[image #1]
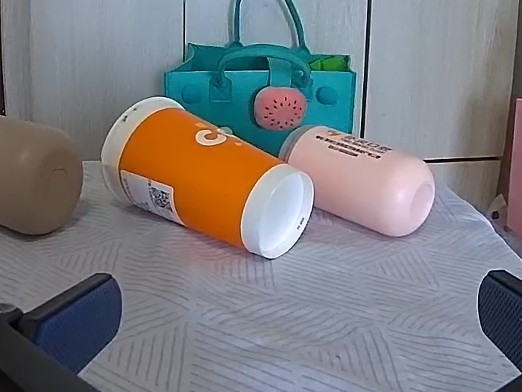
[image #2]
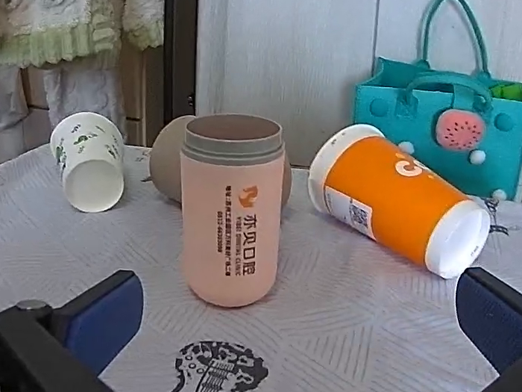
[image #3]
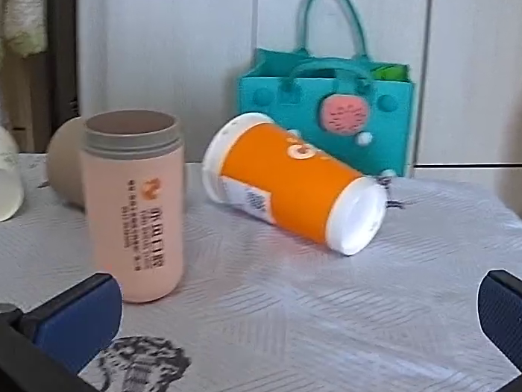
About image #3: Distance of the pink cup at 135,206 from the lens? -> 12.1 inches.
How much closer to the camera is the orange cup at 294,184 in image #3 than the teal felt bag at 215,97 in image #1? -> 16.3 inches.
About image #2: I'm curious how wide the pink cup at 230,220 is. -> 2.3 inches.
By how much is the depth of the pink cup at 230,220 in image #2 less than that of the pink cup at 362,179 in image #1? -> 2.7 inches.
